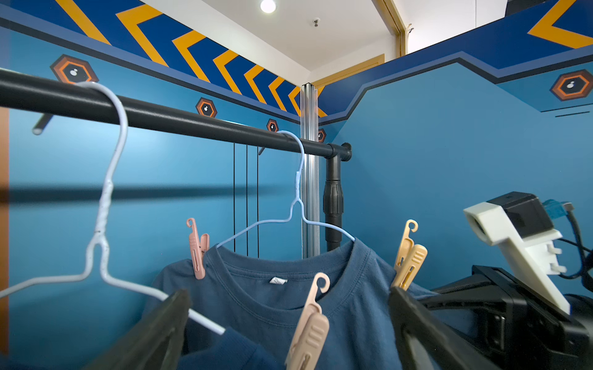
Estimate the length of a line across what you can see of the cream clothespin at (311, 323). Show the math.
Actual size ≈ 2.0 cm
Edge pixels: (299, 319), (328, 329)
Size in the image = √((328 - 299)² + (329 - 319)²) = 31 px
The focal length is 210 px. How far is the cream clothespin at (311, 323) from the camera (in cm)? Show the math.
Depth = focal length × actual size / size in the image = 210 × 2.0 / 31 = 13.5 cm
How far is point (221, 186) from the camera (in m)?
0.469
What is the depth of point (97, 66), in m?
0.312
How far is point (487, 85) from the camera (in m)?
0.417
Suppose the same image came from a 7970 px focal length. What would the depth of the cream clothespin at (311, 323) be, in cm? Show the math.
Depth = focal length × actual size / size in the image = 7970 × 2.0 / 31 = 514.2 cm
